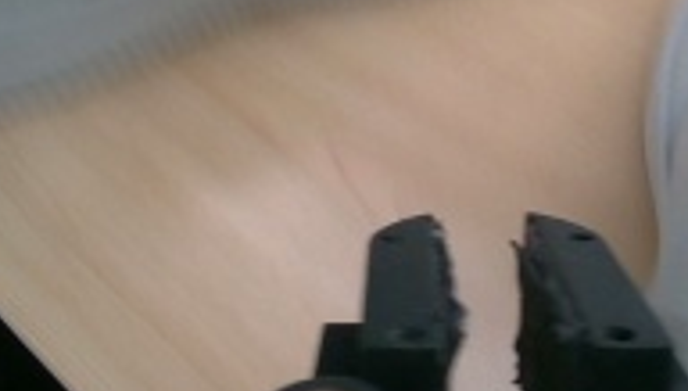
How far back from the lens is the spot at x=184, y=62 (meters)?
roughly 0.277 meters

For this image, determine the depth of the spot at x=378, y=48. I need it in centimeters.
roughly 27.3 centimeters

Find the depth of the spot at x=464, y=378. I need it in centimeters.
roughly 19.9 centimeters

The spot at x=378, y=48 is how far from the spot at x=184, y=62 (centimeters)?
roughly 6.7 centimeters

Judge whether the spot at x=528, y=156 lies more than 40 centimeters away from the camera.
nope

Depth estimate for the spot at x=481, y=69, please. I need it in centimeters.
roughly 26.3 centimeters

